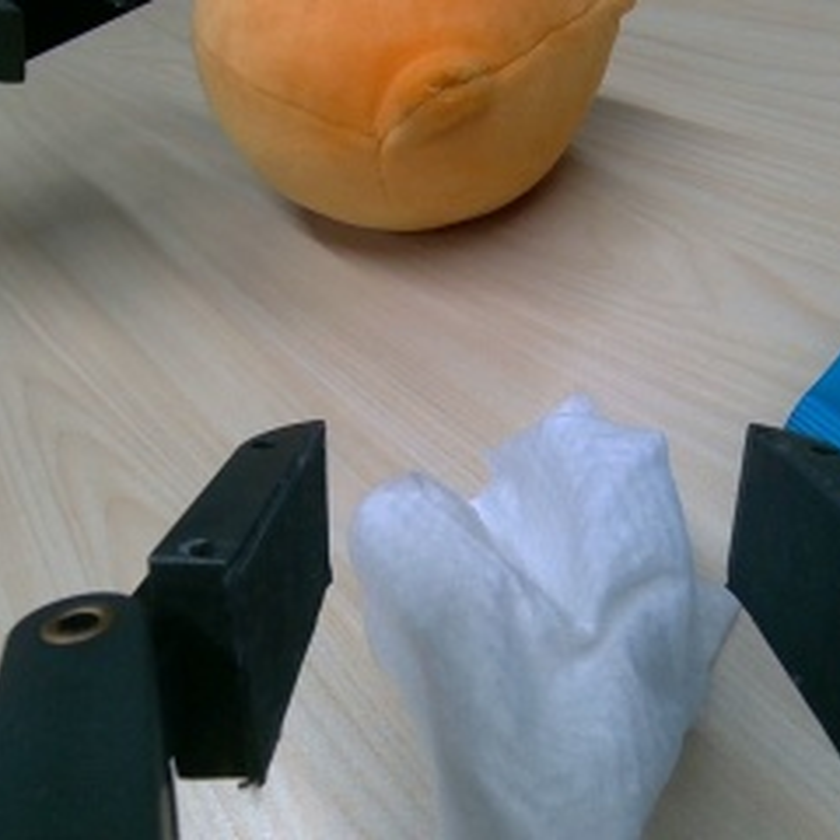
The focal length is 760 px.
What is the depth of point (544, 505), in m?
0.143
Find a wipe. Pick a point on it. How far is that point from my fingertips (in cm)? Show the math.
Where the fingertips would meet: pixel (518, 464), depth ≈ 11.2 cm
Wipe: pixel (547, 621), depth ≈ 11.1 cm
Ahead = object depth − fingertip depth = 11.1 − 11.2 = -0.1 cm
Right of the fingertips ≈ 0.4 cm
Down from the fingertips ≈ 2.3 cm
Straight-line distance = √(ahead² + right² + down²) = √((-0.1)² + 0.4² + 2.3²) = 2.3 cm
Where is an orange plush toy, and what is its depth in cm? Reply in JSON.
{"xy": [400, 106], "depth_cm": 21.3}
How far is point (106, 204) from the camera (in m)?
0.353
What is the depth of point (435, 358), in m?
0.233
